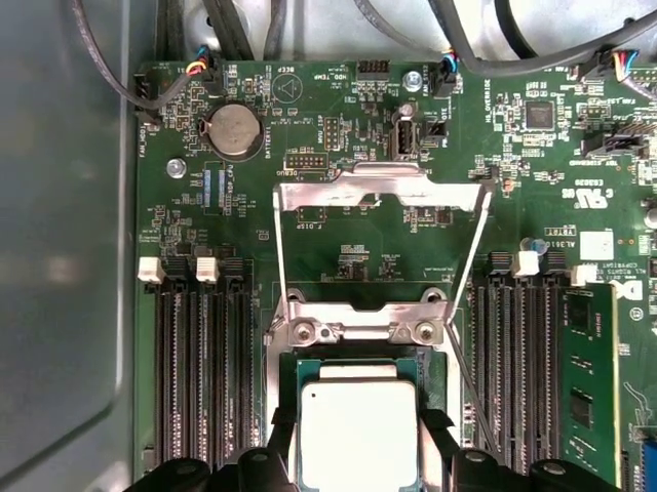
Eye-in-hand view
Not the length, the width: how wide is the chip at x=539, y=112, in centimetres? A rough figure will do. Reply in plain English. Somewhere near 1 centimeter.
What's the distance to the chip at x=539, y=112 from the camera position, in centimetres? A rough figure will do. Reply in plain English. I'd say 16 centimeters.
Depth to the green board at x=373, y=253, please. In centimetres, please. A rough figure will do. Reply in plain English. Estimated at 16 centimeters.
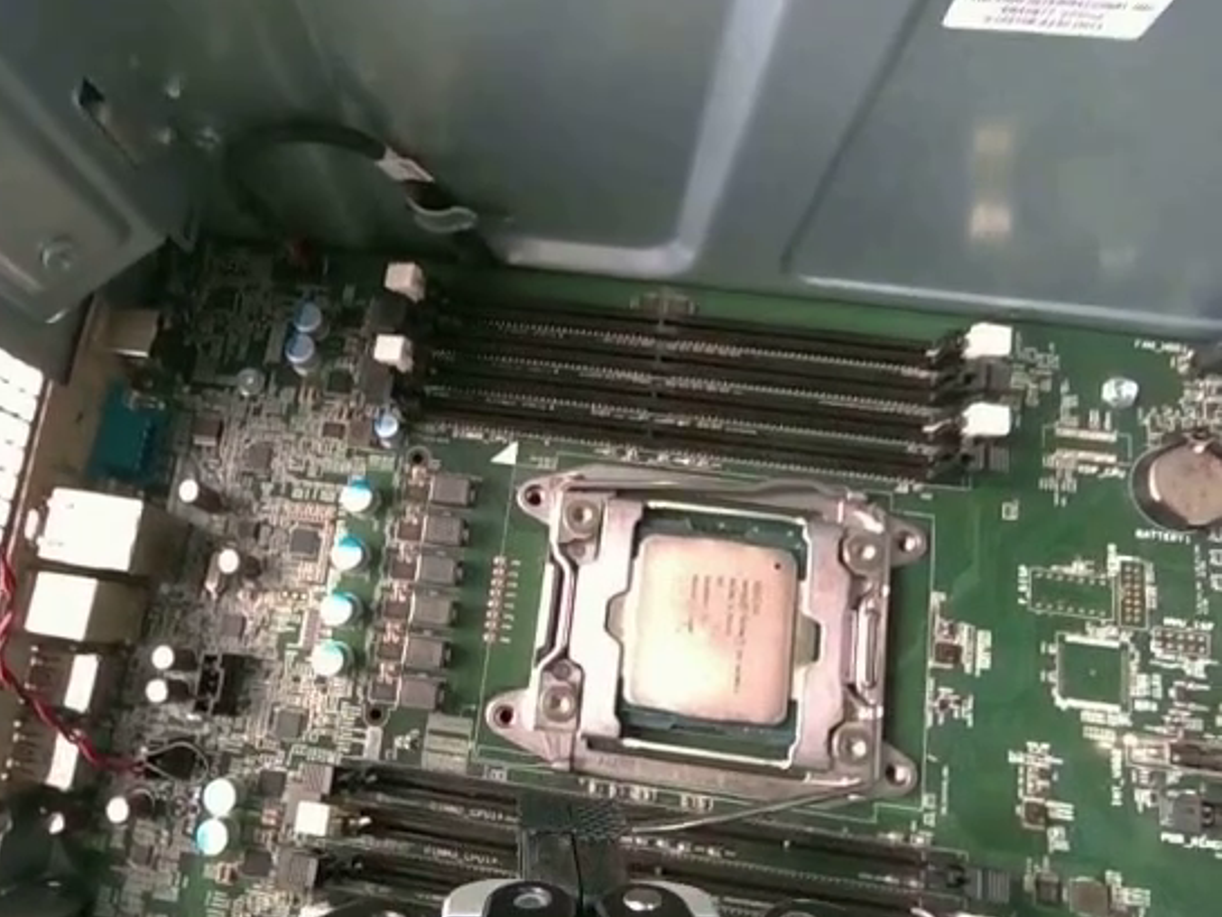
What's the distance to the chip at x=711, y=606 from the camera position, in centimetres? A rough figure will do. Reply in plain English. I'd say 21 centimeters.
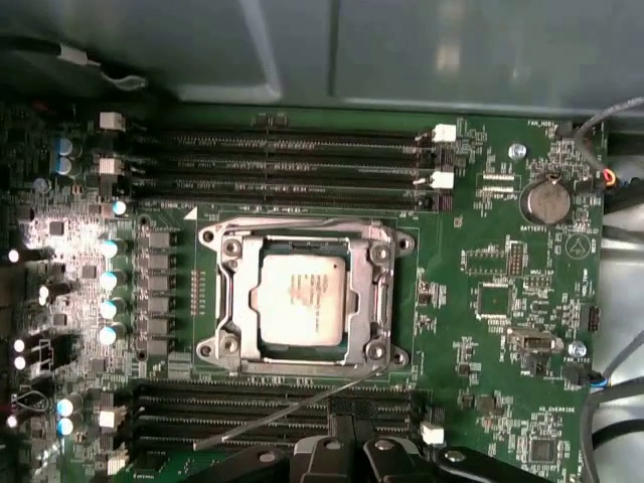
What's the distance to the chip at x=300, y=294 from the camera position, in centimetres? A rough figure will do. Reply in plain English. I'd say 19 centimeters.
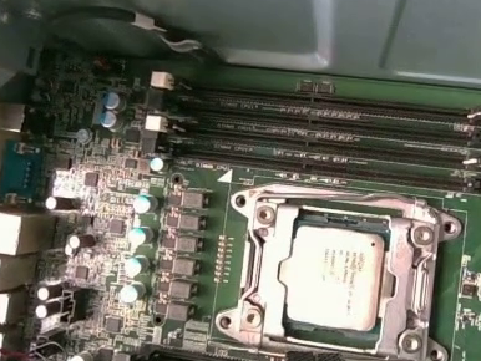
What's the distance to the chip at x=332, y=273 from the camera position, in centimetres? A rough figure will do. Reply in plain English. I'd say 21 centimeters.
